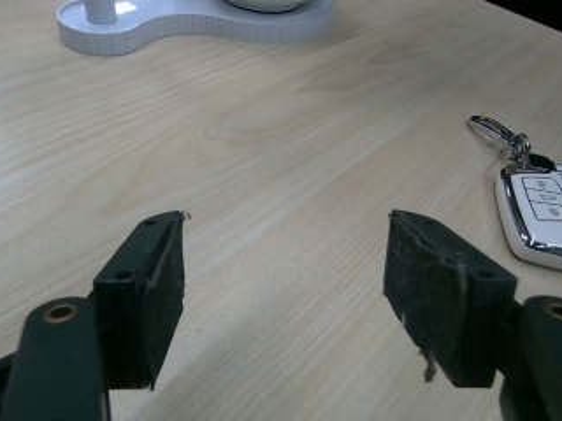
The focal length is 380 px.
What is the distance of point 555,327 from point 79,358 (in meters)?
0.074

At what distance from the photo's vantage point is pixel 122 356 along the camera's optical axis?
0.069m

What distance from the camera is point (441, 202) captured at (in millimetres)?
219

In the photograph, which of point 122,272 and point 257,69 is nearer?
point 122,272

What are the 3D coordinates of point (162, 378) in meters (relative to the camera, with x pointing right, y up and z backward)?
(-0.041, -0.058, -0.128)

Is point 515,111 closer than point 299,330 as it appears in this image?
No

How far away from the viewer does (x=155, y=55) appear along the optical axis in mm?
261

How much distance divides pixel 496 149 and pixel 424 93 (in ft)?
0.223

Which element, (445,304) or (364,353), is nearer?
(445,304)

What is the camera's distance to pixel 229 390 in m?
0.131

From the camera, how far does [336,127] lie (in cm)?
24.6

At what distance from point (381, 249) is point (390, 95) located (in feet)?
0.478

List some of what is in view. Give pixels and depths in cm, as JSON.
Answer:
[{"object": "key", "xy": [547, 211], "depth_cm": 20.4}]

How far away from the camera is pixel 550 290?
0.192 m

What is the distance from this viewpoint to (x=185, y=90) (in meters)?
0.240

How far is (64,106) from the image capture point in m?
0.208

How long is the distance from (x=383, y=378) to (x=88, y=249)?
0.419 ft

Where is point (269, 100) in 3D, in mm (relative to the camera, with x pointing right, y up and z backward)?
(-8, 72, -251)
